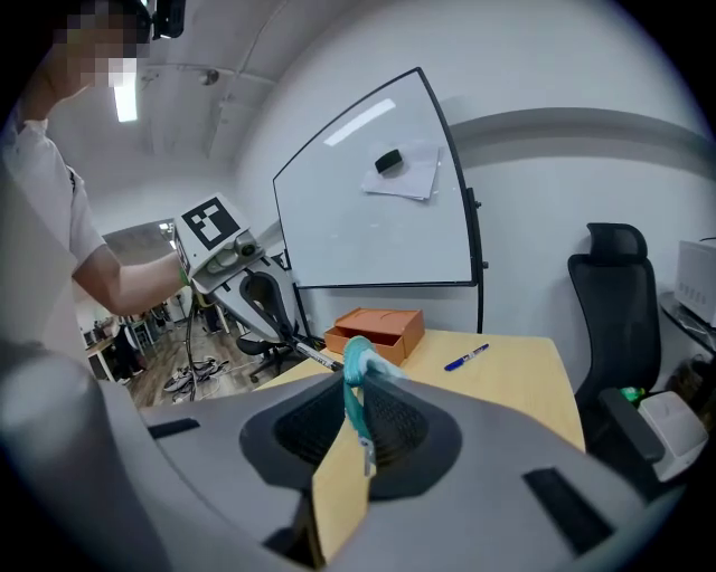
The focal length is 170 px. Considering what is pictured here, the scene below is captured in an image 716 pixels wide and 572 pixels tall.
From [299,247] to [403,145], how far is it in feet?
2.799

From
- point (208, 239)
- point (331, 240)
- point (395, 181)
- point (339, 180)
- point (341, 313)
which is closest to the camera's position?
point (208, 239)

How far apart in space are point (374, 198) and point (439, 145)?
319mm

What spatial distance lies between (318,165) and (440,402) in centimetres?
105.0

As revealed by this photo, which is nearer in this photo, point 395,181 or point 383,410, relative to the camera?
point 383,410

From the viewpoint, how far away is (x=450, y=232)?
1.713 ft

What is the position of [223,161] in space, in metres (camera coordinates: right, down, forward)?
(-2.184, -2.108, 1.918)

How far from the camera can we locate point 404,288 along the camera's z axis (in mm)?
1008

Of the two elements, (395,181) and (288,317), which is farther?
(395,181)

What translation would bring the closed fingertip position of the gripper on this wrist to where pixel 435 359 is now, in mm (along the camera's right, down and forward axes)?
(191, 109, 251)

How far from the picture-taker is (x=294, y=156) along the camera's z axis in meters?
0.869

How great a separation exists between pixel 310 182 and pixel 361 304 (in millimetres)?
893

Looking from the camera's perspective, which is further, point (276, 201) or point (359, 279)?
point (276, 201)

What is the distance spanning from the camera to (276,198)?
3.659 ft

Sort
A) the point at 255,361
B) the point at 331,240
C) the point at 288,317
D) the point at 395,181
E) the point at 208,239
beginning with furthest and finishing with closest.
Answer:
1. the point at 255,361
2. the point at 331,240
3. the point at 395,181
4. the point at 288,317
5. the point at 208,239

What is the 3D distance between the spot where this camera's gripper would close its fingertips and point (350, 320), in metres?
0.437

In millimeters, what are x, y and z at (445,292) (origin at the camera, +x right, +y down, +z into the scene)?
(482, 12, 852)

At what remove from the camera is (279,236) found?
1.774 meters

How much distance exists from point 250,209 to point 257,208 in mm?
310

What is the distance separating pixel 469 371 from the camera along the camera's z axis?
28.7cm

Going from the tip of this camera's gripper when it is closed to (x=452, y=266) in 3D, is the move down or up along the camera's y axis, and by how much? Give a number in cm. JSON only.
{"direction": "up", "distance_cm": 13.7}

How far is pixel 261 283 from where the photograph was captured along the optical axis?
216mm

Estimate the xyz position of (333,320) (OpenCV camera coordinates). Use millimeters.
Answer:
(-215, 284, 1562)

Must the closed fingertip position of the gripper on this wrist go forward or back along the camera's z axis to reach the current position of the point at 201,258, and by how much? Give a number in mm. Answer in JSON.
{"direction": "forward", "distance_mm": 30}

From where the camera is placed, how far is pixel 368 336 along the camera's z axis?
460 mm

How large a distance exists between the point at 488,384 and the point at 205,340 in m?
4.310

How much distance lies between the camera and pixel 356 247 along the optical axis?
796mm
